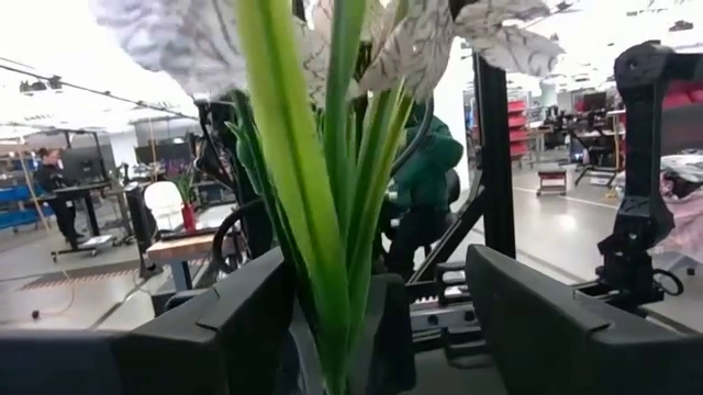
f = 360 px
From this vantage point, how far off is the stems at (328, 219) (metres)? Answer in JSON.
Answer:
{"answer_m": 0.09}
How far from the camera would you say point (38, 101) is (metres)? Answer in JSON.
Answer:
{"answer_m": 4.03}
For my depth test, please say which of point (677, 261) and point (126, 317) is the farther object. Answer in JSON.
Answer:
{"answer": "point (126, 317)"}
How far back from the lens is point (469, 200) (metres)? Answer in JSON.
Answer:
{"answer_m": 0.54}
Find out if point (555, 113) is farther than 2.1 metres from the camera
Answer in JSON.
Answer:
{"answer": true}
Can you estimate how far point (469, 200) is from the stems at (328, 219) (metres)? Answer in JSON.
Answer:
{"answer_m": 0.48}
